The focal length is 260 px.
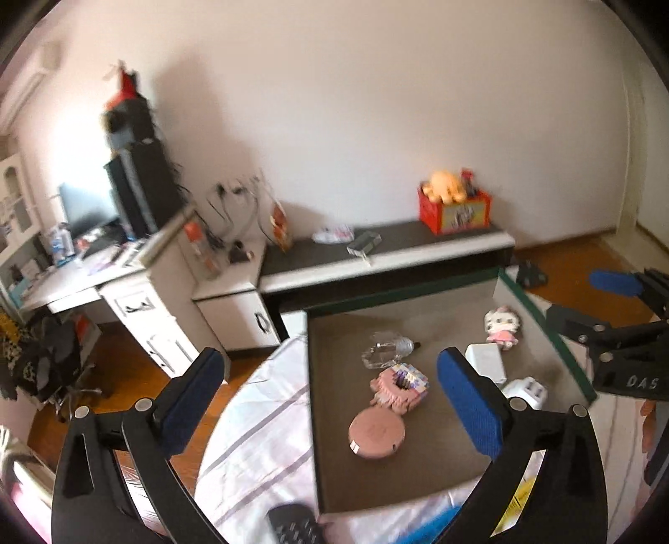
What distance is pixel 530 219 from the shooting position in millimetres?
1314

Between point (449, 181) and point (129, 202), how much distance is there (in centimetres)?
130.6

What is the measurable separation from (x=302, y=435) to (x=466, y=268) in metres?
1.062

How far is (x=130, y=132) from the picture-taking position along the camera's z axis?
25.41 inches

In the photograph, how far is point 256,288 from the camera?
0.961 meters

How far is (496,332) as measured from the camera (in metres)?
0.257

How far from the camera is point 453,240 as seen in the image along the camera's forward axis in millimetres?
1037

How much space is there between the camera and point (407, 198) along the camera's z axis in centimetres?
120.0

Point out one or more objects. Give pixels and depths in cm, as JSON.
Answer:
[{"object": "striped white bedsheet", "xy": [259, 435], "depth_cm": 23.0}]

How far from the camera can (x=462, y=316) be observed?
0.313m

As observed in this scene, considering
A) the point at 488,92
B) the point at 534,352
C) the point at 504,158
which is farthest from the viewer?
the point at 504,158

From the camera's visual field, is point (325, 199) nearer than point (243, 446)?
No

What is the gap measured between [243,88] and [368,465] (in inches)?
48.58

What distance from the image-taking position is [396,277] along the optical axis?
1.026 meters

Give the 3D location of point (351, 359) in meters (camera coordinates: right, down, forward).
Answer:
(0.028, 0.100, 0.295)

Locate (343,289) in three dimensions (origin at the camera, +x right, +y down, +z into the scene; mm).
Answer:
(60, 58, 1033)

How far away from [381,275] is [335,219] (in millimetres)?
392

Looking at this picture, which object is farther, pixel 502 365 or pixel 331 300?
pixel 331 300
